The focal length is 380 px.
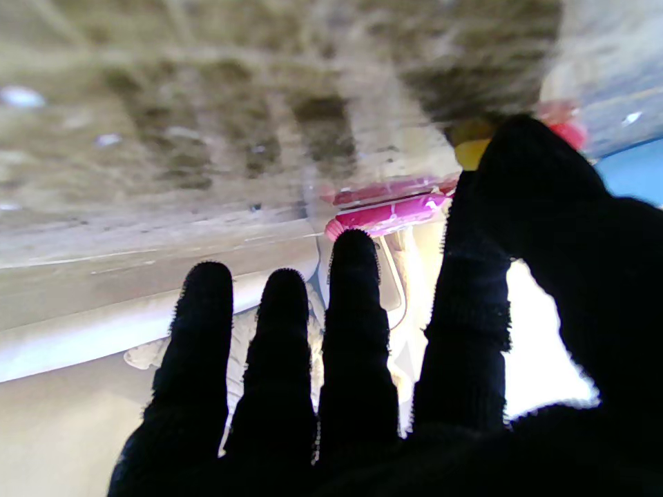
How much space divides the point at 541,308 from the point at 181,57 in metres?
0.561

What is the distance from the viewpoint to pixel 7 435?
1.255 ft

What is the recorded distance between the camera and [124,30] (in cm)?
3.3

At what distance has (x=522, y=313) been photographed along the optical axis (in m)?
0.495

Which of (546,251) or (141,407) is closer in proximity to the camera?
(546,251)

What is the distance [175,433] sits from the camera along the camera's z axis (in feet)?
0.322

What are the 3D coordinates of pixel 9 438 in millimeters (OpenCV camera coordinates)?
(-327, 193, 381)

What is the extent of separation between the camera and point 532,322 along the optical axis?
0.494 m

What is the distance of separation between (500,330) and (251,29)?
0.347 feet

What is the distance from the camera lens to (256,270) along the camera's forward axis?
42.8 centimetres

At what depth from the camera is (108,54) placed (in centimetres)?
3.6

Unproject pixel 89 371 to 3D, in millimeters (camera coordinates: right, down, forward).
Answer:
(-269, 136, 420)

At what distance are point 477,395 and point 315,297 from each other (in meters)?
0.360

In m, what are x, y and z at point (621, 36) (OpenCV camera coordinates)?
(0.040, -0.029, 0.050)

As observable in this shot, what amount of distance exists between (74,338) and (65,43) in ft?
1.562

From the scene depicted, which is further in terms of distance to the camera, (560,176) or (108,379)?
(108,379)

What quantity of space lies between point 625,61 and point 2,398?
0.548 m

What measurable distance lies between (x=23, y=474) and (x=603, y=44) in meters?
0.533

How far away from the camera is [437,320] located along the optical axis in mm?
116

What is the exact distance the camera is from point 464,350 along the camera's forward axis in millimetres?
109

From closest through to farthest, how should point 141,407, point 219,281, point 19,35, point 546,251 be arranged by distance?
point 19,35 < point 546,251 < point 219,281 < point 141,407

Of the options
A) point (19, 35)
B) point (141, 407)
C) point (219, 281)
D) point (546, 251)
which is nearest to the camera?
point (19, 35)

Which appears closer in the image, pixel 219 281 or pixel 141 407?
pixel 219 281
